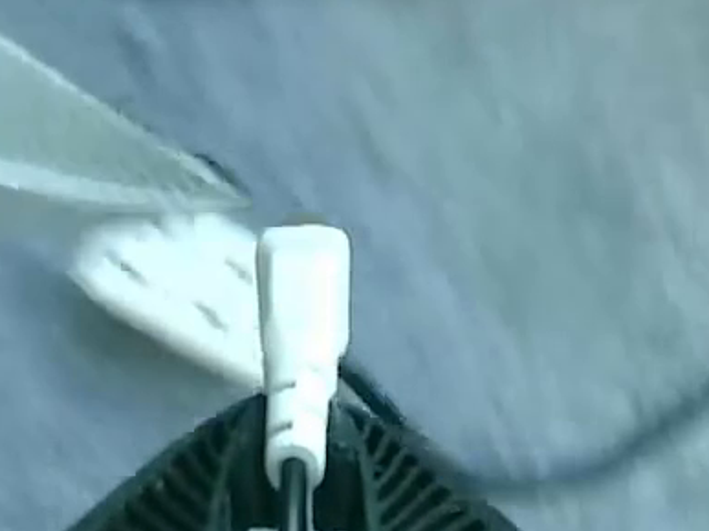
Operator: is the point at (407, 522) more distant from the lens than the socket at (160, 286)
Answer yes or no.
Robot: No.
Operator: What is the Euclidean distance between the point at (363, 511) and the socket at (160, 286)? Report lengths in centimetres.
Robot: 9.3
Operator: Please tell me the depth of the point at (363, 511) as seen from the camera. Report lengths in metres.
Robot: 0.105
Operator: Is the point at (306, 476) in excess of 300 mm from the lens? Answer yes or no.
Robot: No.
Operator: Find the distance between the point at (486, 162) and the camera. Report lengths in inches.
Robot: 8.4
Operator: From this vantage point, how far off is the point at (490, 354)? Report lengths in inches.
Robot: 7.8
